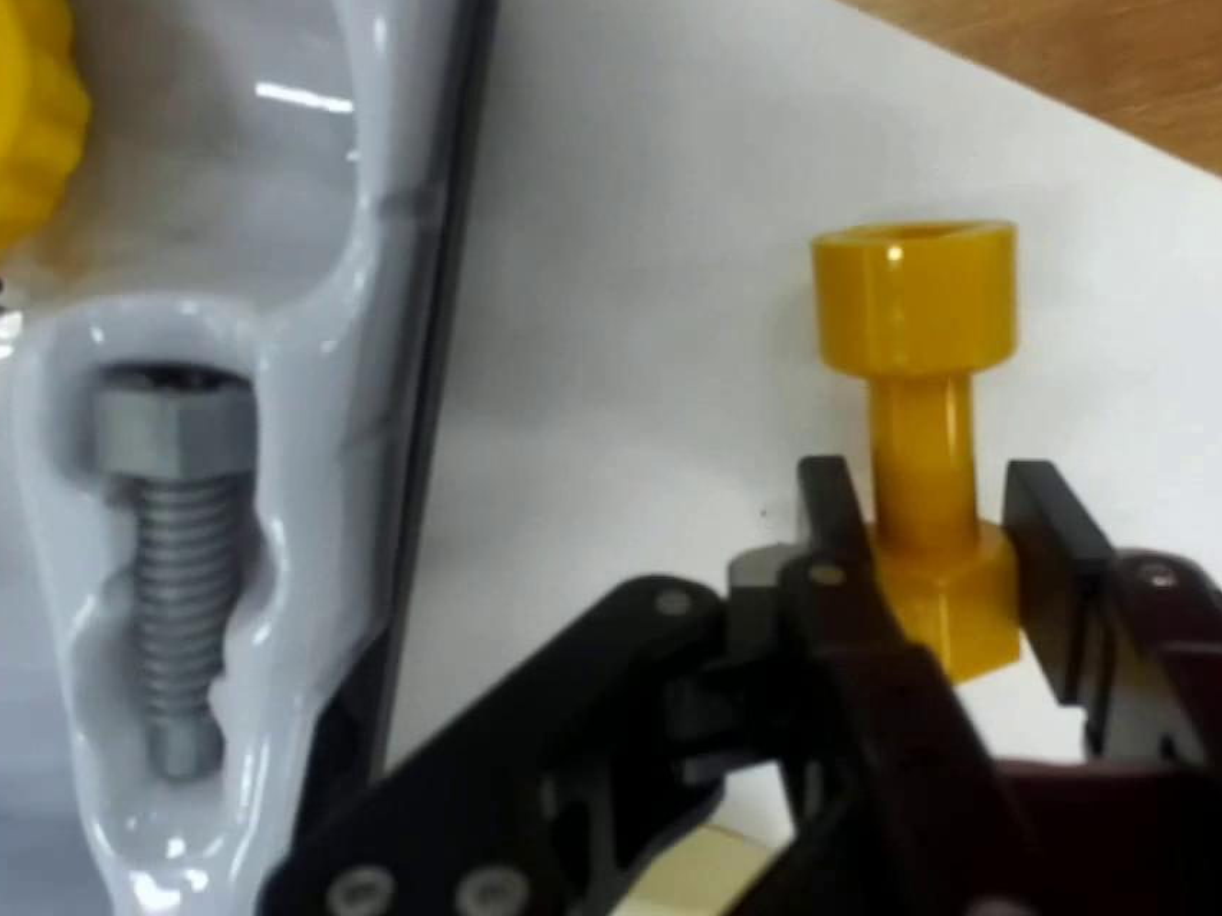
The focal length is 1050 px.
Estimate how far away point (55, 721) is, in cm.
16.8
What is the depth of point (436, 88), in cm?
12.3
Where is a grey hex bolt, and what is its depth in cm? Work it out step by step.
Pixel: (181, 558)
Edge pixels: (171, 363), (190, 781)
Apparent size = sqrt((190 - 171)^2 + (781 - 363)^2) = 418 px
Real size: about 5.3 cm
Distance = focal length * real size / apparent size = 1050 * 5.3 / 418 = 13.3 cm
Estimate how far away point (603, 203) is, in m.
0.171
